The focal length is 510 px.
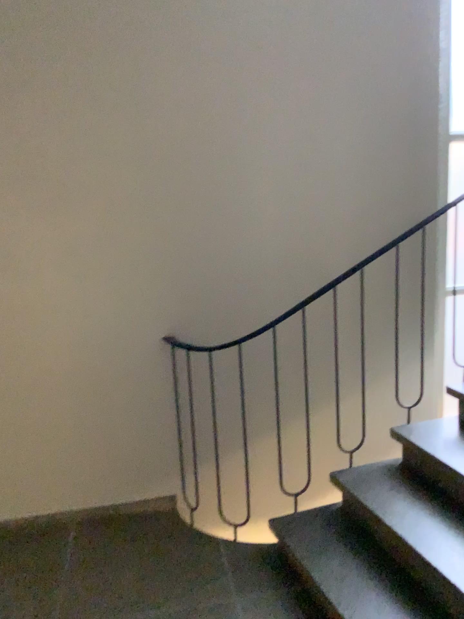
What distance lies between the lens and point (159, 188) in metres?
2.38

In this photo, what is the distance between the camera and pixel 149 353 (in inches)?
98.3

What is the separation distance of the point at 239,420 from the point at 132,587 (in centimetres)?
90

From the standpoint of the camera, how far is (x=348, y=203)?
257 cm

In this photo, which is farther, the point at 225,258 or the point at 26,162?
the point at 225,258

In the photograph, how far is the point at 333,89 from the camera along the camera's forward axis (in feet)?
8.07

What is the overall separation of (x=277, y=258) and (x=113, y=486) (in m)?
1.40

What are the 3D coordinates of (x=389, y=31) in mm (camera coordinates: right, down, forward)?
(766, -1313, 2473)

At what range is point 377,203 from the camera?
2.60 meters

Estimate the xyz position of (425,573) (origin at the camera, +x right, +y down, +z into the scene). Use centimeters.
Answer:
(67, 93, 175)

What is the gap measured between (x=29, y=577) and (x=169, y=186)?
179 centimetres

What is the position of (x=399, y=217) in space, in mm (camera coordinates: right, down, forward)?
(868, -440, 2643)

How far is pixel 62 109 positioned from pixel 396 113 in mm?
1595

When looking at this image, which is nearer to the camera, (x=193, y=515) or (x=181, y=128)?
(x=181, y=128)

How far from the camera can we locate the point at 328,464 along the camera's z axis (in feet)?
9.16

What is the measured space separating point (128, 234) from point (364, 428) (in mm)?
1618

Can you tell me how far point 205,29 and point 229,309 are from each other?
129 cm

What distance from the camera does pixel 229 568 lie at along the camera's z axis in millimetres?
2127

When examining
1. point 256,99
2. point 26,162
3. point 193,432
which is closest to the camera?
point 26,162

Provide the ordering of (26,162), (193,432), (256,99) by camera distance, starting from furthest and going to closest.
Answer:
(193,432) > (256,99) > (26,162)

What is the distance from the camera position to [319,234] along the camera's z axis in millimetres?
2566

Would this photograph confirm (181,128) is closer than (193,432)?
Yes

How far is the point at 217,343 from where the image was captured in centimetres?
255
